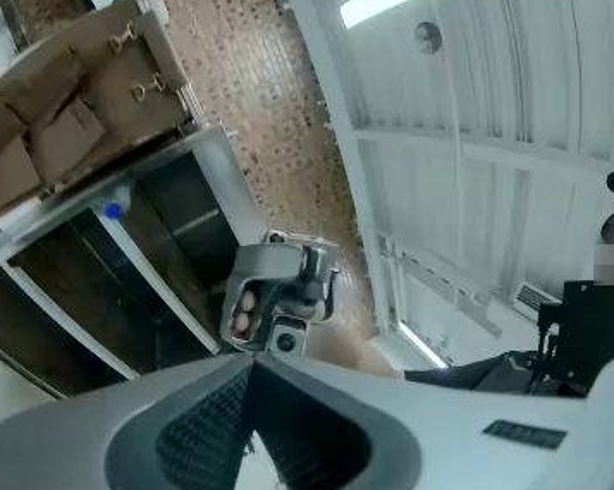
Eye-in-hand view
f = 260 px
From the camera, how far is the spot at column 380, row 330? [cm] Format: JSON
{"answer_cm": 546}
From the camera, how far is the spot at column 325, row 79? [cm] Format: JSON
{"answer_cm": 291}
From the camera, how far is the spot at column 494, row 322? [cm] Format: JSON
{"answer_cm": 243}
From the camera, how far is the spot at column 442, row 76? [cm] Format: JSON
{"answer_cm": 208}
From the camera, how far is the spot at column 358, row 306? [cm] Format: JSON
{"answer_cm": 485}
